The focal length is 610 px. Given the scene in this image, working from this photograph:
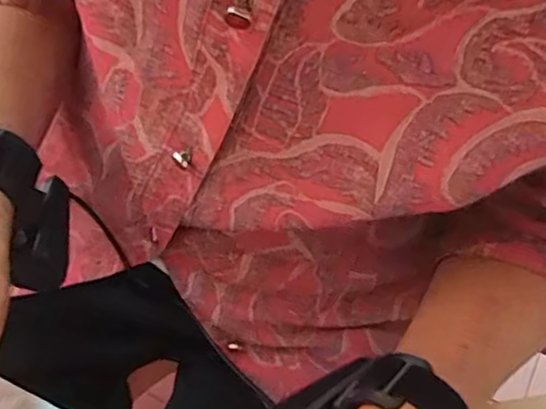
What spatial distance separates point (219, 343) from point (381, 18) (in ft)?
0.816

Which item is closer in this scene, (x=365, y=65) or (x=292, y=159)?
(x=365, y=65)

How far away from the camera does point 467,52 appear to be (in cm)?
23.8

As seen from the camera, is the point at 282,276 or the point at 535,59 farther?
the point at 282,276

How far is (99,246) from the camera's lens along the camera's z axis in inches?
17.25

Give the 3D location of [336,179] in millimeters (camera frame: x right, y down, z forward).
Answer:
(29, -11, 287)

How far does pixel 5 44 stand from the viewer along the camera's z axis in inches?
13.50

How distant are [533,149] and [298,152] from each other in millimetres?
103

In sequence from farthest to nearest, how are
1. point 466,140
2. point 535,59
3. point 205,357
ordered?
point 205,357
point 466,140
point 535,59

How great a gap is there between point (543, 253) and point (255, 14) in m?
0.192

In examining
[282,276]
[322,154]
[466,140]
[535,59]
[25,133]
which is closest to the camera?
[535,59]

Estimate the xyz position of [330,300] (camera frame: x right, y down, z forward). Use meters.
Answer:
(0.038, 0.064, 0.401)

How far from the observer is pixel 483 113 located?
9.57 inches

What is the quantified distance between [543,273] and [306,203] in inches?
4.99

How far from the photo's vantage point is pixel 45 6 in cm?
35.8

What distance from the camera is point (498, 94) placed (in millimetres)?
238

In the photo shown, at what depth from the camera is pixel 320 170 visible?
289 mm

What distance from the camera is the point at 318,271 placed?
38.9cm

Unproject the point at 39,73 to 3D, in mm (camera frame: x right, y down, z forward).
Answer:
(-133, -73, 352)

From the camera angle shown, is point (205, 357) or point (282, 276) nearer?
point (282, 276)

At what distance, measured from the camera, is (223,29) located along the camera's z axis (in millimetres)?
253

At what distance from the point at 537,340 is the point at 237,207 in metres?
0.169

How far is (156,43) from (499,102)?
15.0cm
